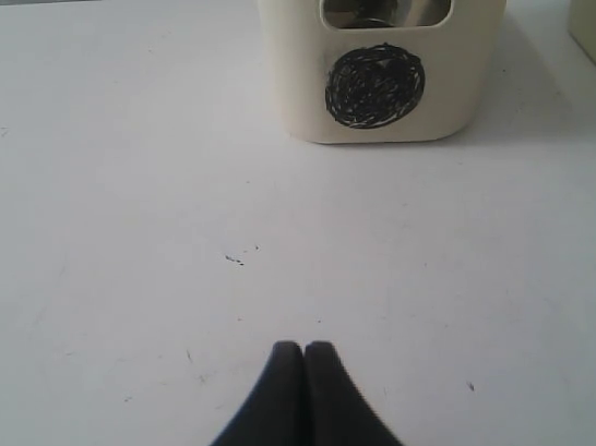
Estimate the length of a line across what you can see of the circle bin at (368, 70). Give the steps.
Real size ≈ 14.2 cm
Edge pixels: (272, 71), (485, 71)
Apparent size = 485 - 272 = 213 px
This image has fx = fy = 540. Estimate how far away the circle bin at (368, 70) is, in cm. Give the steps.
Depth = focal length × real size / apparent size = 540 × 14.2 / 213 = 36.0 cm
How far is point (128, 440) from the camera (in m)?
0.237
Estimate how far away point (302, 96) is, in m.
0.370
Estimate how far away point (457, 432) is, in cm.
23.4
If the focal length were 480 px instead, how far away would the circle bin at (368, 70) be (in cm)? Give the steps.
Depth = focal length × real size / apparent size = 480 × 14.2 / 213 = 32.0 cm
